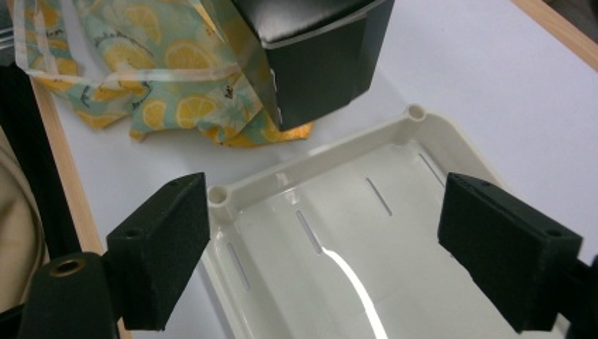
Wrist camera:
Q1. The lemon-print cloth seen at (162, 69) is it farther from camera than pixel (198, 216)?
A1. Yes.

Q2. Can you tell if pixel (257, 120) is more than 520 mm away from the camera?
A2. No.

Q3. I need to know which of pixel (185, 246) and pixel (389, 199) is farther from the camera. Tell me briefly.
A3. Pixel (389, 199), by depth.

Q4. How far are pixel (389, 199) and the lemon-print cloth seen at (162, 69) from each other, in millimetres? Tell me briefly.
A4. About 187 mm apart.

